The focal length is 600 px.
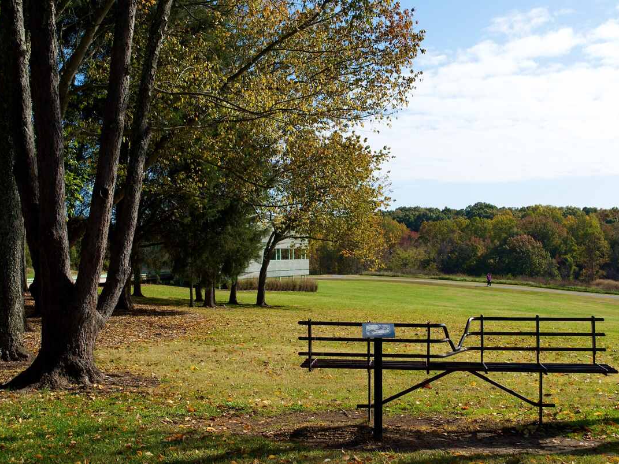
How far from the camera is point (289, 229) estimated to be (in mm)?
30717

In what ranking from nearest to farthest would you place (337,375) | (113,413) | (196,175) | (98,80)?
(113,413)
(337,375)
(98,80)
(196,175)

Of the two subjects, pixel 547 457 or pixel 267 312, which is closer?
pixel 547 457

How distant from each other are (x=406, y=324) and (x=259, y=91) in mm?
7781

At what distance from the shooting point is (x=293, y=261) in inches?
2916

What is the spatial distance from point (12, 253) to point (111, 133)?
128 inches

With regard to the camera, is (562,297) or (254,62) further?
(562,297)

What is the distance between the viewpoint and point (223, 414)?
8.17 m

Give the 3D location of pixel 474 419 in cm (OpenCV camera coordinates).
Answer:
(224, 254, 807)

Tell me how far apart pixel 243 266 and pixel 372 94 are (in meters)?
16.8

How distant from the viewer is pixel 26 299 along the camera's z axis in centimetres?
2811

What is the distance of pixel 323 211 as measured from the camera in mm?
26352

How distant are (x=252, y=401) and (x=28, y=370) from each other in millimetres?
3550

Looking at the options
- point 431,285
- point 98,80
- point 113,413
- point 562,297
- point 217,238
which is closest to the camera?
point 113,413

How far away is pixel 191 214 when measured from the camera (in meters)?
24.8

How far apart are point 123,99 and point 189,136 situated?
210 inches

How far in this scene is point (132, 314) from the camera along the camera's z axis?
24067 millimetres

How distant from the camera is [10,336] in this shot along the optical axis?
11241mm

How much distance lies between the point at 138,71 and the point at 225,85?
265 centimetres

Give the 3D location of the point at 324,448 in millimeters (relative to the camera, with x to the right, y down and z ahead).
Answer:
(162, 2319, 6412)

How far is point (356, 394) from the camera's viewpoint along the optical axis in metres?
10.1

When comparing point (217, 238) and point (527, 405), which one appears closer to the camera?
point (527, 405)

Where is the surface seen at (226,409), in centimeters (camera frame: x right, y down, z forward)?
(-117, 250, 843)
